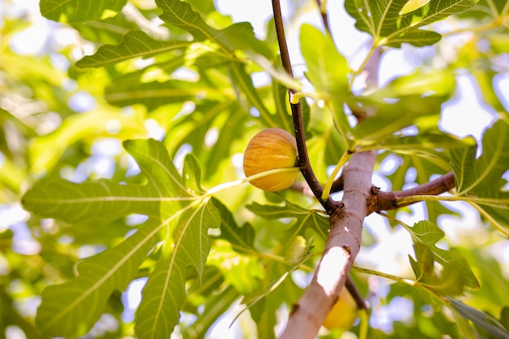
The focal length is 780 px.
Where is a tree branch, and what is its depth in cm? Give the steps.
Position in the image: (417, 190)
Endpoints: (369, 205), (454, 180)
Span in the image = √((454 − 369)² + (205 − 180)²) = 89 px
True span ≈ 5.9 cm
Distance from the camera = focal length × true span / span in the image = 780 × 5.9 / 89 = 51.7 cm
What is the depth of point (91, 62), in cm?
56.1
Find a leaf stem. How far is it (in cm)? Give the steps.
Position in the image: (333, 176)
Endpoints: (322, 200), (346, 152)
Span in the image = √((346 − 322)² + (200 − 152)²) = 54 px
True span ≈ 3.4 cm
Distance from the camera = focal length × true span / span in the image = 780 × 3.4 / 54 = 49.1 cm
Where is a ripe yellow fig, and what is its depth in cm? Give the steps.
Position in the image: (271, 158)
Endpoints: (270, 191), (272, 128)
Span in the image = √((272 − 270)² + (191 − 128)²) = 63 px
True span ≈ 4.2 cm
Distance from the camera = focal length × true span / span in the image = 780 × 4.2 / 63 = 52.0 cm
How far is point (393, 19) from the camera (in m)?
0.542
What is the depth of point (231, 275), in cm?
64.7
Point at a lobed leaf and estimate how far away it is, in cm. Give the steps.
Position in the image: (128, 256)
Endpoints: (58, 334), (194, 158)
Span in the image = √((194 − 58)² + (334 − 158)²) = 222 px
True span ≈ 15.3 cm
Distance from the camera = focal length × true span / span in the image = 780 × 15.3 / 222 = 53.8 cm
